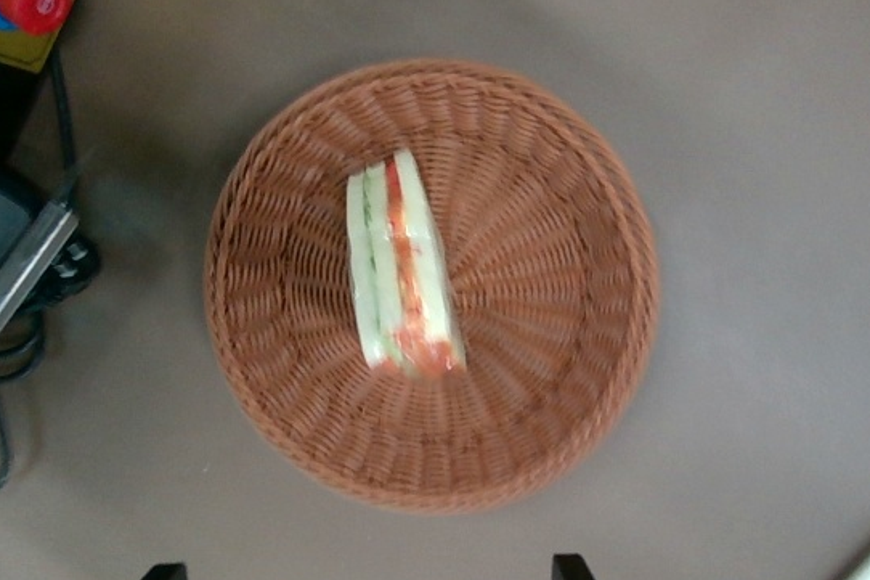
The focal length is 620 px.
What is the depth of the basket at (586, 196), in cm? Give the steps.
Actual span: about 29.5 cm
Opposite edges: (204, 285), (658, 285)
Span in the image = 658 - 204 = 454 px
Depth = focal length * actual span / span in the image = 620 * 29.5 / 454 = 40.3 cm
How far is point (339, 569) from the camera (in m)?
0.49
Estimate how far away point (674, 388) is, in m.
0.45
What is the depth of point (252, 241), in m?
0.41
